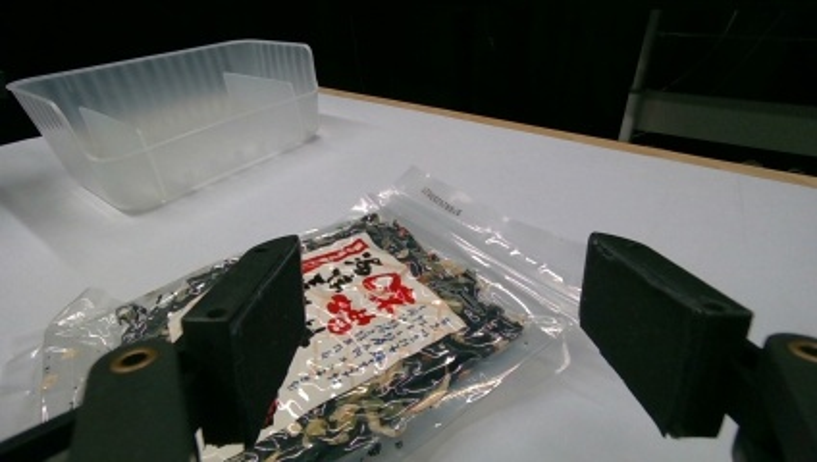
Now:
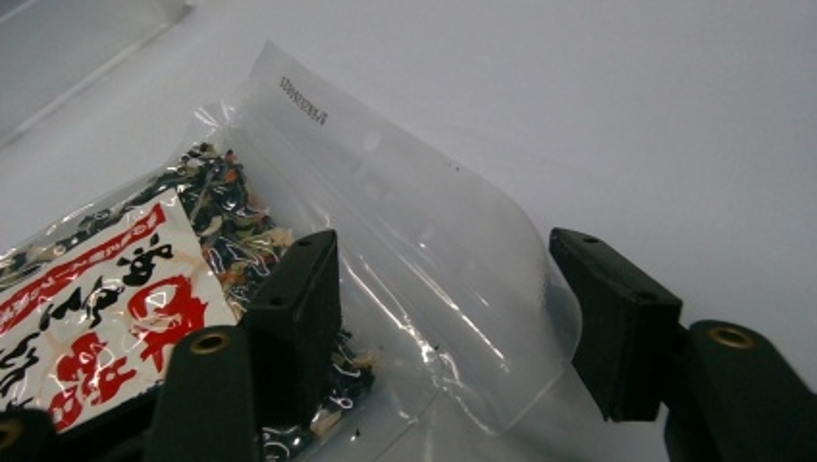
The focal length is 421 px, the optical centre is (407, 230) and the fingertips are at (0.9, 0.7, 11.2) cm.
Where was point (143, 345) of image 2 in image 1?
[377, 303]
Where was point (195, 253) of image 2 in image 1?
[398, 264]
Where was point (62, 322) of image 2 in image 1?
[317, 287]
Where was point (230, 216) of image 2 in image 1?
[412, 251]
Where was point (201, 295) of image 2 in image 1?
[407, 284]
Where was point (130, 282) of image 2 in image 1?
[358, 273]
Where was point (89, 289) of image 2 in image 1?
[329, 274]
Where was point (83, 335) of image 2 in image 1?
[336, 294]
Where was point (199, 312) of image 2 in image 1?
[408, 292]
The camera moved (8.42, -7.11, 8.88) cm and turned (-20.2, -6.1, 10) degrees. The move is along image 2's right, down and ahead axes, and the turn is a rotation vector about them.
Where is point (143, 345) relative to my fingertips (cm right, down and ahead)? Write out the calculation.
Same point in image 1: (377, 303)
Lens distortion: small
Without the rotation = (377, 303) rotated by (20.2, 6.1, -10) degrees = (422, 154)
Parallax in x = 422 − 143 = 279 px
Pixels from centre = 422 − 407 = 15 px
Depth = (focal length × move right − pixels from centre × move ahead) / parallax = (421 × 8.42 − 15 × 8.88) / 279 = (3544.82 − 133.2) / 279 = 3411.62 / 279 = 12.2 cm
Right of the camera = (x − centre x) × depth / focal length = (143 − 407) × 12.2 / 421 = -7.7 cm
Down from the camera = (y − centre y) × depth / focal length = (345 − 230) × 12.2 / 421 = 3.3 cm
From the fingertips = (right, down, depth) − fingertips = (-7.7, 3.3, 12.2) − (0.9, 0.7, 11.2) = (-8.6, 2.6, 1.0) cm
Is that point where the fingertips would close? no
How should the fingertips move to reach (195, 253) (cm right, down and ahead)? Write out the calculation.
Same point in image 1: (398, 264)
Lens distortion: small
Without the rotation = (398, 264) rotated by (20.2, 6.1, -10) degrees = (436, 110)
Parallax in x = 436 − 195 = 241 px
Pixels from centre = 436 − 407 = 29 px
Depth = (focal length × move right − pixels from centre × move ahead) / parallax = (421 × 8.42 − 29 × 8.88) / 241 = (3544.82 − 257.52) / 241 = 3287.3 / 241 = 13.6 cm
Right of the camera = (x − centre x) × depth / focal length = (195 − 407) × 13.6 / 421 = -6.8 cm
Down from the camera = (y − centre y) × depth / focal length = (253 − 230) × 13.6 / 421 = 0.7 cm
From the fingertips = (right, down, depth) − fingertips = (-6.8, 0.7, 13.6) − (0.9, 0.7, 11.2) = (-7.7, 0.0, 2.4) cm
Is that point where the fingertips would close? no
